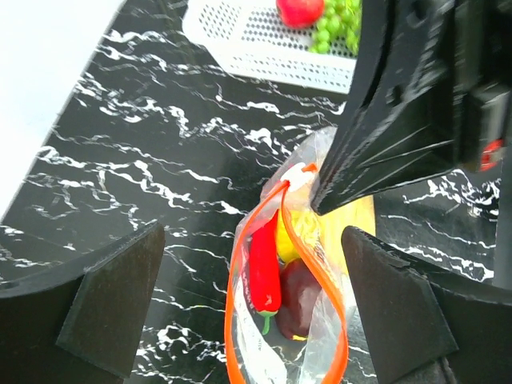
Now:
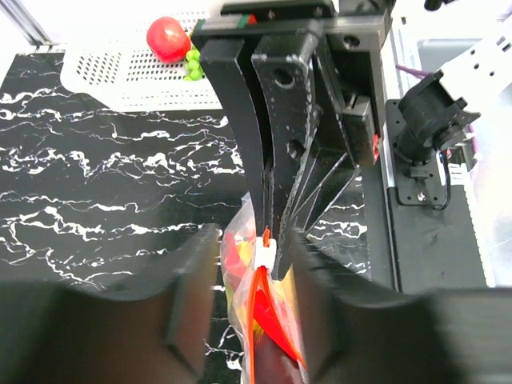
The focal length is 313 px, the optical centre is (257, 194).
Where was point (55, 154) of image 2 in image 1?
[154, 105]
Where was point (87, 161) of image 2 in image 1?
[186, 120]
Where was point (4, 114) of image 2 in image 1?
[109, 52]
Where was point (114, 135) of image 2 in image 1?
[219, 98]
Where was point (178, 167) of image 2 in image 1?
[283, 150]
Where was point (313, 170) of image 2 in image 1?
moved
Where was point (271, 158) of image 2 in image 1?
moved
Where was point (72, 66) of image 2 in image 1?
[196, 13]
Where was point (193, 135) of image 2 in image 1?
[305, 117]
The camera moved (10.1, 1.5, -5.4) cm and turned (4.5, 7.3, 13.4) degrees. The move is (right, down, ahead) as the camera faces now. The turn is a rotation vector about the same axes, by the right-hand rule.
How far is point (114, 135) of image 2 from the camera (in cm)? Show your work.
In image 1: (219, 98)
Lens distortion: small
Corrected for the turn = (219, 98) rotated by (-4.5, -7.3, -13.4) degrees = (160, 138)
Shift in x = 160 - 114 = 46 px
Pixels from centre = 160 - 257 = -97 px
Depth = (focal length · move right - pixels from centre · move ahead) / shift = (313 · 10.1 - (-97) · (-5.4)) / 46 = (3161.3 - 523.8) / 46 = 2637.5 / 46 = 57.3 cm
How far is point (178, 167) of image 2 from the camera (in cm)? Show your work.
In image 1: (283, 150)
Lens distortion: small
Corrected for the turn = (283, 150) rotated by (-4.5, -7.3, -13.4) degrees = (235, 175)
Shift in x = 235 - 178 = 57 px
Pixels from centre = 235 - 257 = -22 px
Depth = (focal length · move right - pixels from centre · move ahead) / shift = (313 · 10.1 - (-22) · (-5.4)) / 57 = (3161.3 - 118.8) / 57 = 3042.5 / 57 = 53.4 cm
